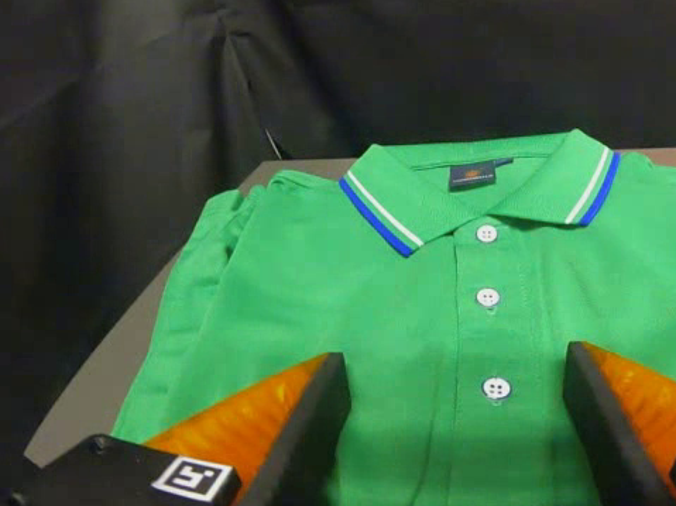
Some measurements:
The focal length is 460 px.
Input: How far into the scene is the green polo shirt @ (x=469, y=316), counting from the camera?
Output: About 17.6 centimetres.
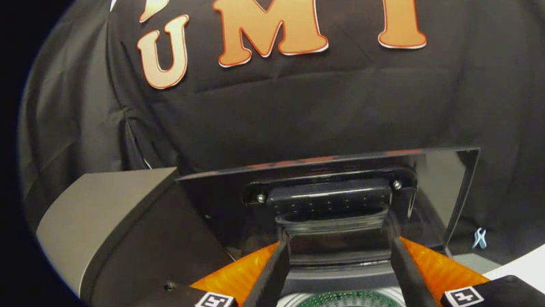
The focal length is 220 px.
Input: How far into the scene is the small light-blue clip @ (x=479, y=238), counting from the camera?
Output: About 69.0 centimetres.
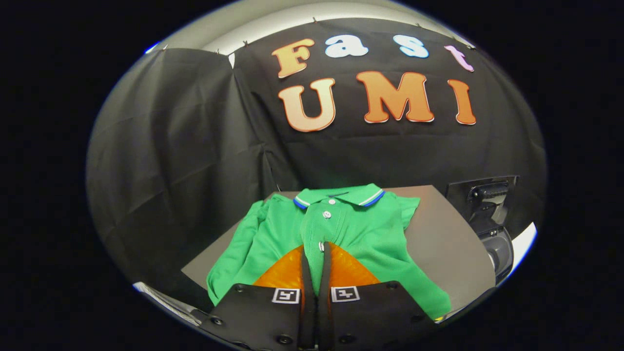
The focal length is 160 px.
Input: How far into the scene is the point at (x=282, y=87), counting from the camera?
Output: About 80.4 centimetres.
